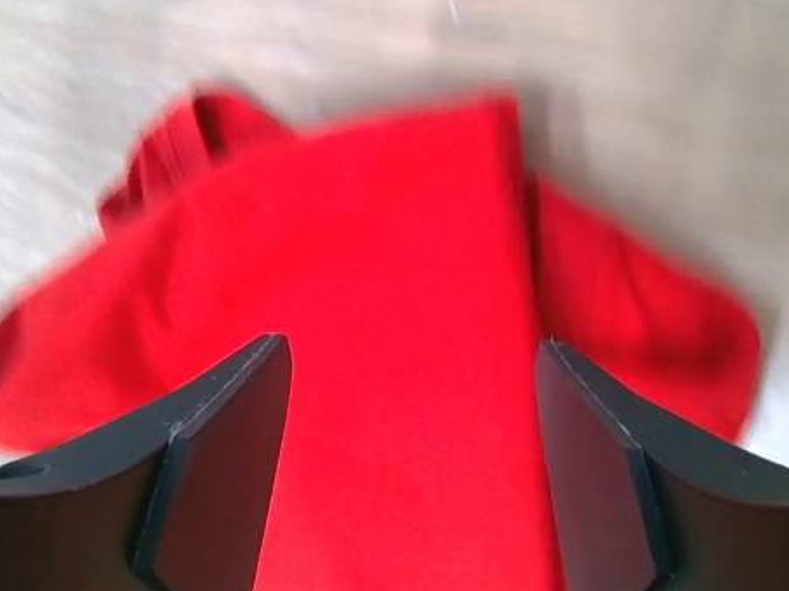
[request] How far forward of the tool tip is the red cloth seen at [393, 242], along the tool axis?
[reply] 6 cm.
